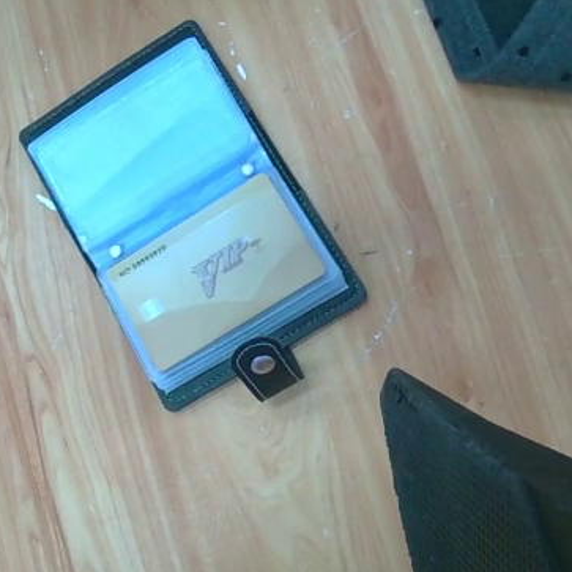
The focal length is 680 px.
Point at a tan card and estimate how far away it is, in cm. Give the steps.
Position in the image: (224, 267)
Edges: (132, 320), (296, 222)
Size in pixels = √((296 − 132)² + (320 − 222)²) = 191 px
Actual size ≈ 8.4 cm
Distance from the camera = focal length × actual size / size in pixels = 680 × 8.4 / 191 = 29.9 cm
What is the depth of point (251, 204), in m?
0.30
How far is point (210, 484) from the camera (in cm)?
30.5
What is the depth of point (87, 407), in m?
0.32
